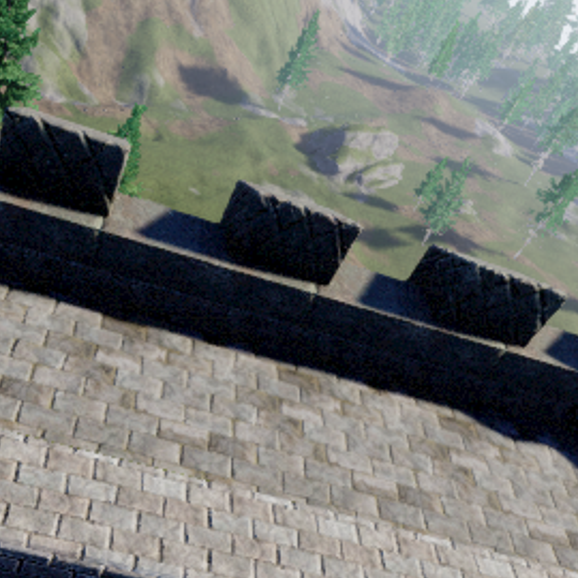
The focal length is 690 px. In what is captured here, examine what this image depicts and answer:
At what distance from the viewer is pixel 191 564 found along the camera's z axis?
192 inches

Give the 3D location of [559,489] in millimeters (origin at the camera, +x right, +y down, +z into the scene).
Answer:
(3428, 2616, 9189)

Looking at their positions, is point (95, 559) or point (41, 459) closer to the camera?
point (95, 559)

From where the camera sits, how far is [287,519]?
5593 mm

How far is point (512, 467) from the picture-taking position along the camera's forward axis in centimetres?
914

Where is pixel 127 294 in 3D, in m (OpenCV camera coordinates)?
(-2.00, 0.08, 8.18)

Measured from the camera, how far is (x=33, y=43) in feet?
147

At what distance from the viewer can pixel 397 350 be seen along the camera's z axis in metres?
9.09

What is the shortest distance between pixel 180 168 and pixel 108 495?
69.3 meters

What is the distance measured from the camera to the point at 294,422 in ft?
26.6

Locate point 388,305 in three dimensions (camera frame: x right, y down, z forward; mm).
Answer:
(1210, 236, 8930)

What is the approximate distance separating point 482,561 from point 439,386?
3594 millimetres

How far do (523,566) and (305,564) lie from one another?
7.34 ft

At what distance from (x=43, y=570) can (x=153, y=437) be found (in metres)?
2.45

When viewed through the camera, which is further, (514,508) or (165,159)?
(165,159)

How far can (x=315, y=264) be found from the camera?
27.7 feet

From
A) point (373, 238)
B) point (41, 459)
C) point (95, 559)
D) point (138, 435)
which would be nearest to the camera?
point (95, 559)

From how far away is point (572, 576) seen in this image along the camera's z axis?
6.50m

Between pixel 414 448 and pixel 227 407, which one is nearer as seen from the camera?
pixel 227 407

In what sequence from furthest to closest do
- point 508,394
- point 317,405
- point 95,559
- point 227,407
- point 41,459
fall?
1. point 508,394
2. point 317,405
3. point 227,407
4. point 41,459
5. point 95,559

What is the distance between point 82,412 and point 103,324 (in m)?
1.46

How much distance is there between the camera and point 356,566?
18.1 feet

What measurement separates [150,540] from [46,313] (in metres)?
3.72
